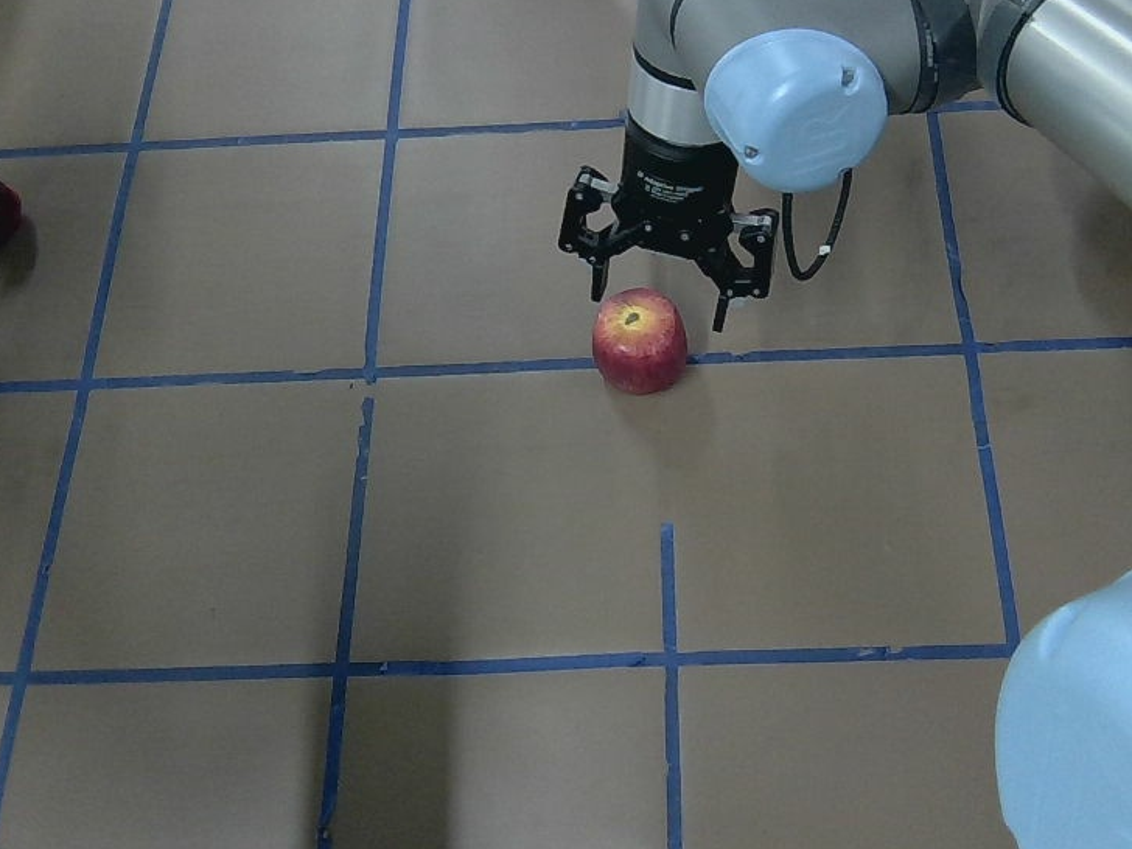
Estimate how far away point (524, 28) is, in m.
1.036
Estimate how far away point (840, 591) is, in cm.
80.0
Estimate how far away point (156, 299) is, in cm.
94.1
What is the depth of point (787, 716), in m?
0.766
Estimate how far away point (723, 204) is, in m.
0.703
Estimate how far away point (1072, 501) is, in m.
0.822
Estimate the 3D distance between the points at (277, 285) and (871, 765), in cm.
61.6
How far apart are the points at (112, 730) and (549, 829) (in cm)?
32.8
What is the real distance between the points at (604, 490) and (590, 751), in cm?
19.2
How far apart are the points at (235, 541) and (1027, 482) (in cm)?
60.9
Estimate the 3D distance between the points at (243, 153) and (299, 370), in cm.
23.3
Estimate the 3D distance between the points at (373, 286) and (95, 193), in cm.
28.7
